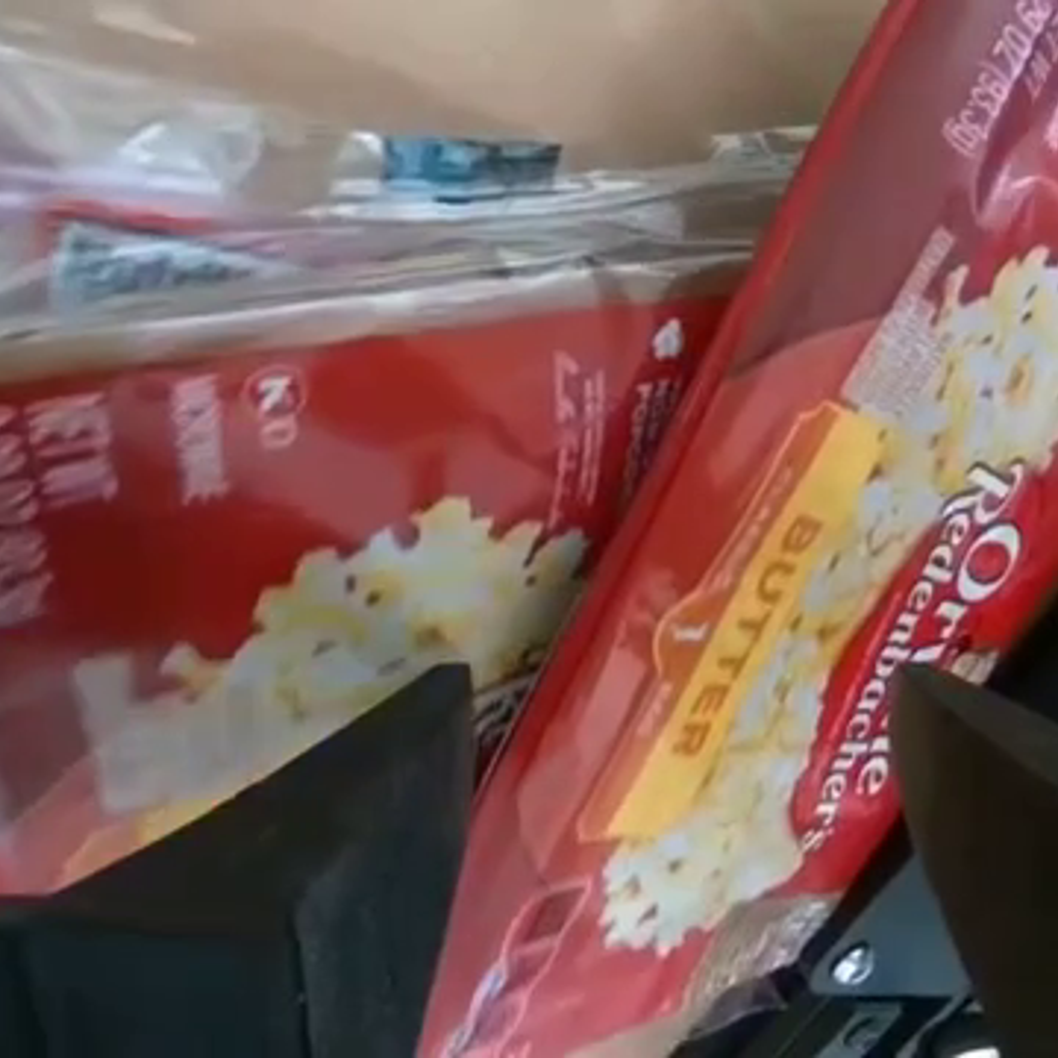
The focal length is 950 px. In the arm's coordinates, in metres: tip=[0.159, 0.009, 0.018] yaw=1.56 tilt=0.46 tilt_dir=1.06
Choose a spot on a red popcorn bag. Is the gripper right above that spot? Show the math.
Red popcorn bag: pixel (1000, 274)
Spot straight below the gripper: (654, 642)
Error right in the image: about 0.049 m
Error up in the image: about 0.040 m
Image right, in the arm's axes = (cos(yaw), sin(yaw)) = (cos(1.56), sin(1.56)) = (0.011, 1.000)
Image up, in the arm's axes = (-sin(yaw), cos(yaw)) = (-1.000, 0.011)
Move = error right * image right + error up * image up = 0.049 * (0.011, 1.000) + 0.040 * (-1.000, 0.011) = (-0.039, 0.049) m
New position = tip + move = (0.159, 0.009) + (-0.039, 0.049) = (0.120, 0.058) m
Distance to move = sqrt((-0.039)^2 + 0.049^2) = 0.063 m
Lined up (within 0.02 m)? 0.063 >= 0.02, so no
